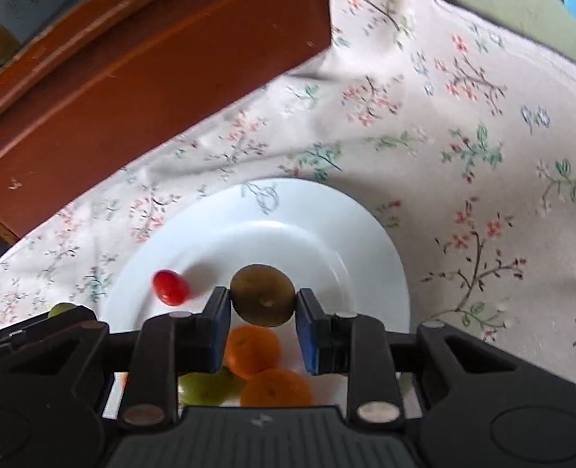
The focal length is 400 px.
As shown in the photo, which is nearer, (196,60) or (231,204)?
(231,204)

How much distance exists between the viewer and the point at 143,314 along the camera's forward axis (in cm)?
25.4

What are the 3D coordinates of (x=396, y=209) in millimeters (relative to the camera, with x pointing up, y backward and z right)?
(14, -231, 65)

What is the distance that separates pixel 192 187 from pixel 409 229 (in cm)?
17.0

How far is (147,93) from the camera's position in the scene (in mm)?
309

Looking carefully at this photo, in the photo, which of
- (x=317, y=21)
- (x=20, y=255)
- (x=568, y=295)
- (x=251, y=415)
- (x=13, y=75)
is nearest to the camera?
(x=251, y=415)

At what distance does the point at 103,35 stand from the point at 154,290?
0.198m

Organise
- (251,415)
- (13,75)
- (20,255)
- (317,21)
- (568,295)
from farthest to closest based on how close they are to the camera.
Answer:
(20,255) → (317,21) → (13,75) → (568,295) → (251,415)

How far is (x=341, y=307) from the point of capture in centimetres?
20.7

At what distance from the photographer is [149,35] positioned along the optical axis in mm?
271

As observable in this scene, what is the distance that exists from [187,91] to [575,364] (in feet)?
1.105

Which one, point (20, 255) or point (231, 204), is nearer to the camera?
point (231, 204)

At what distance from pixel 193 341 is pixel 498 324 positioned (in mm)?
145

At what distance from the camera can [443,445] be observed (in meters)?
0.051

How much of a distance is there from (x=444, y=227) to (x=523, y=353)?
8.6 centimetres

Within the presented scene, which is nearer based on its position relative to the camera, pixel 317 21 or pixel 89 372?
pixel 89 372

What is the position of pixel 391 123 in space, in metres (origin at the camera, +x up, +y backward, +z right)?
(0.078, -0.272, 0.075)

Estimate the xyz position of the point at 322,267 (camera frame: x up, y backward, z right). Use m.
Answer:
(-0.019, -0.226, 0.020)

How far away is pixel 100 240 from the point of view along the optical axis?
12.93 inches

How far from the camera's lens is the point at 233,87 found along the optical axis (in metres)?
0.329

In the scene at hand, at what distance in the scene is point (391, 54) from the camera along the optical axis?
28.5 cm

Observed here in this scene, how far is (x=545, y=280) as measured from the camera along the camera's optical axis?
0.171 m

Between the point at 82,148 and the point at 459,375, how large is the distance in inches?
14.04
